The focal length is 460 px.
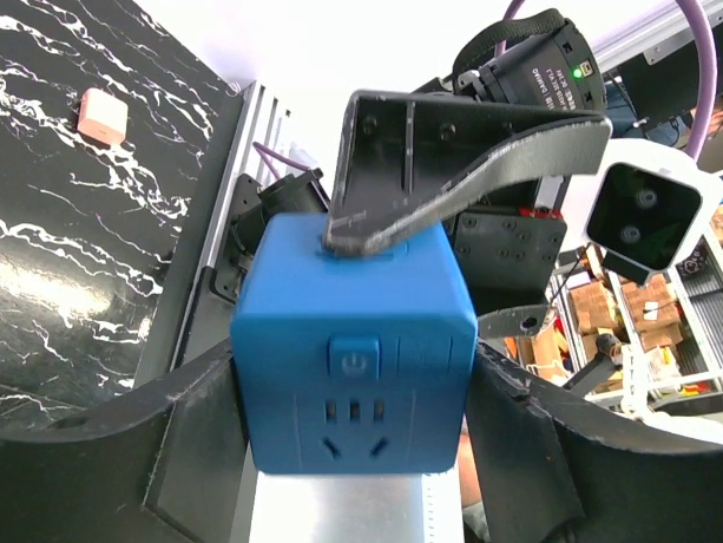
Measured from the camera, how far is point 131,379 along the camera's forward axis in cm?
43.6

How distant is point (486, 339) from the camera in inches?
8.63

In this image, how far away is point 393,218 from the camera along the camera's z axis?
136 mm

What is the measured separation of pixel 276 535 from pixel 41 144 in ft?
1.546

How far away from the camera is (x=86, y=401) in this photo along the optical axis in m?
0.398

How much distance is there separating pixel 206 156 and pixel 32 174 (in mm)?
227

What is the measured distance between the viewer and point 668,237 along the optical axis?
20.6 centimetres

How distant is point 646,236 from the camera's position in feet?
0.693

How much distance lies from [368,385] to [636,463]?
0.072 m

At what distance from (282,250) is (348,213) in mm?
23

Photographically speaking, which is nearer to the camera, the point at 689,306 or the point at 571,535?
the point at 571,535

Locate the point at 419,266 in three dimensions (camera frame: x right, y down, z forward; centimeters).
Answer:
(1.6, -0.1, 12.6)

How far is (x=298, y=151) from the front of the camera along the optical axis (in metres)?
0.802

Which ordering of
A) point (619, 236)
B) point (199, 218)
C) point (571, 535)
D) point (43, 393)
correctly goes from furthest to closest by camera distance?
point (199, 218) > point (43, 393) > point (619, 236) > point (571, 535)

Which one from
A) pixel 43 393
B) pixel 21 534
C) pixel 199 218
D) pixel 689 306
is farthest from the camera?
pixel 689 306

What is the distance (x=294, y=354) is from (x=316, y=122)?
0.787 metres

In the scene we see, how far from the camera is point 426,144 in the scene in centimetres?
17.8

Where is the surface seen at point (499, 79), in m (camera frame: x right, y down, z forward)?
(0.075, -0.104, 0.248)

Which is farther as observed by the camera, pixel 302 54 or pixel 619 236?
pixel 302 54

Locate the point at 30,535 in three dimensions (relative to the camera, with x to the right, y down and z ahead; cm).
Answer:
(-3.5, 2.8, 4.8)

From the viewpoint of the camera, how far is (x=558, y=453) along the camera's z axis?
0.228 feet
